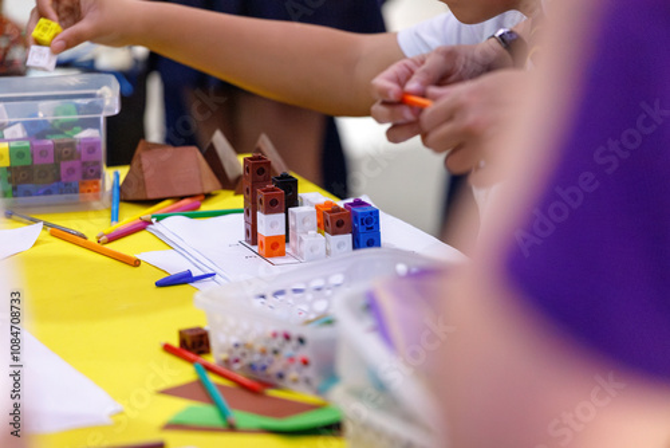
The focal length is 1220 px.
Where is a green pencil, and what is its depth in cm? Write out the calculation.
Position in the image: (193, 213)
Opposite edges: (141, 217), (243, 211)
Size in the image = sqrt((243 - 141)^2 + (217 - 211)^2) = 102 px
Physical size ≈ 11.0 cm
Depth = focal length * physical size / size in the image = 1220 * 11.0 / 102 = 131.6 cm
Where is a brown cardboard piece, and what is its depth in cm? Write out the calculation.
Position in the image: (166, 173)
Opposite edges: (126, 176), (213, 173)
Size in the image = sqrt((213 - 126)^2 + (176 - 173)^2) = 87 px
Physical size ≈ 9.9 cm
Depth = focal length * physical size / size in the image = 1220 * 9.9 / 87 = 138.8 cm
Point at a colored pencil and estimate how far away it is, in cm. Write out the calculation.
Position in the image: (215, 368)
Opposite edges: (162, 344), (264, 389)
Size in the image = sqrt((264 - 162)^2 + (389 - 344)^2) = 111 px
Physical size ≈ 8.7 cm
Depth = focal length * physical size / size in the image = 1220 * 8.7 / 111 = 95.6 cm
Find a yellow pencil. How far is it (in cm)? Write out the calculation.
Position in the image: (95, 247)
Opposite edges: (48, 230), (138, 263)
Size in the image = sqrt((138 - 48)^2 + (263 - 230)^2) = 96 px
Physical size ≈ 9.3 cm
Depth = focal length * physical size / size in the image = 1220 * 9.3 / 96 = 118.2 cm
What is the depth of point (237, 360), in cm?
96.7
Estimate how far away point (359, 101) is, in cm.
157.9
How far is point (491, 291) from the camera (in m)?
0.724
